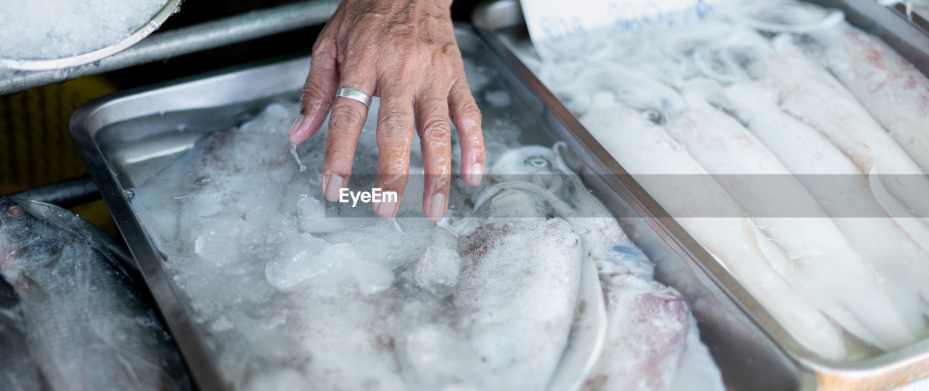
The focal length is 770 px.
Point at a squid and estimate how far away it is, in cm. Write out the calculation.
Location: (713, 221)
Edges: (603, 109), (845, 357)
Size in the image = √((845 − 603)² + (357 − 109)²) = 347 px
Physical size ≈ 21.0 cm
Distance from the camera = focal length × physical size / size in the image = 770 × 21.0 / 347 = 46.6 cm
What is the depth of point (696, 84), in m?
0.589
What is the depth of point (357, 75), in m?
0.470
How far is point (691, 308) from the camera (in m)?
0.426
